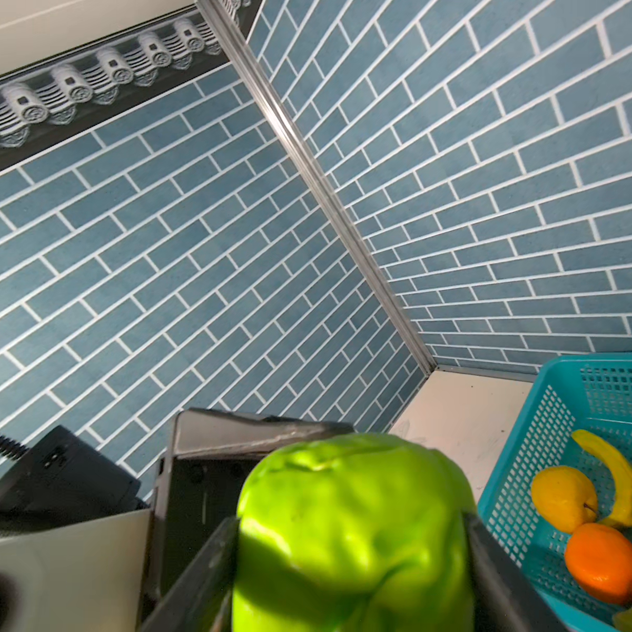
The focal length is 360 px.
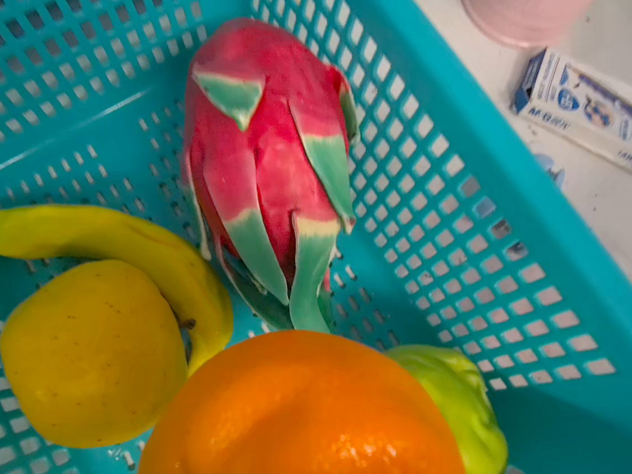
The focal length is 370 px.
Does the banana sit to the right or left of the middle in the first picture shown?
Right.
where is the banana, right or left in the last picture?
Left.
